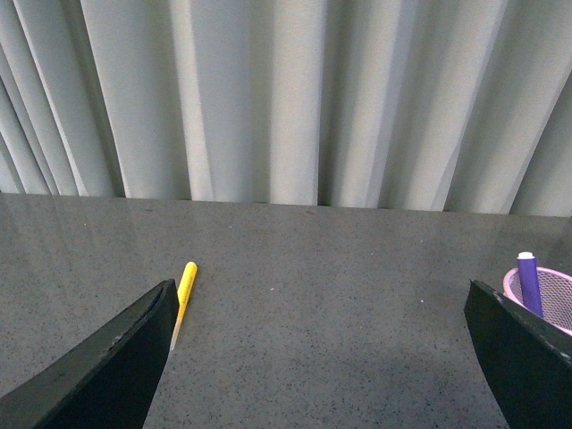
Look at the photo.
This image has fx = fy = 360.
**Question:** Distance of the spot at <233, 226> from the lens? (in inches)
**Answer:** ~23.5 inches

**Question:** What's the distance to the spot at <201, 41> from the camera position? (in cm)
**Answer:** ~51.3 centimetres

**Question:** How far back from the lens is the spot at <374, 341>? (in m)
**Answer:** ~0.403 metres

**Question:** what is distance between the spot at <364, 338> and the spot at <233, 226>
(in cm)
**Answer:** ~28.8 centimetres

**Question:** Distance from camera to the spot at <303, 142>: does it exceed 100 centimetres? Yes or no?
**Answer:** No

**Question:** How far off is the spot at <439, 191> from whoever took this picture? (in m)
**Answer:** ~0.648 metres

